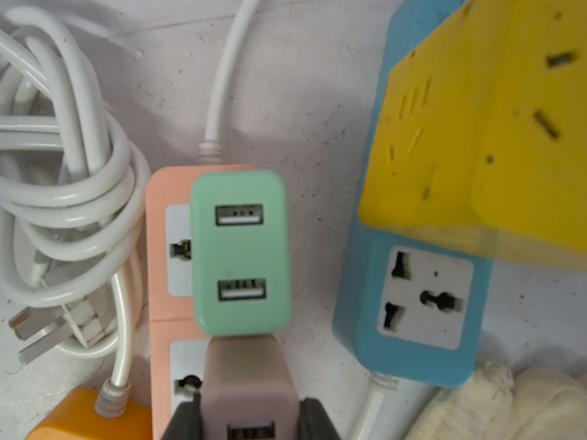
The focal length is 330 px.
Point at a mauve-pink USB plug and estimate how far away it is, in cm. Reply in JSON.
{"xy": [248, 432], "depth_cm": 8.5}
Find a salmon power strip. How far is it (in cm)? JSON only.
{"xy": [164, 188], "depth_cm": 13.0}
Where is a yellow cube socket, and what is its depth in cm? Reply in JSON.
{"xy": [548, 110], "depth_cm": 7.0}
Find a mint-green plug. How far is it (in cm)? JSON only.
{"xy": [241, 249], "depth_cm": 8.5}
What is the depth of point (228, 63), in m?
0.160
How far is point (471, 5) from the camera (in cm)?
8.5
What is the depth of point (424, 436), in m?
0.151
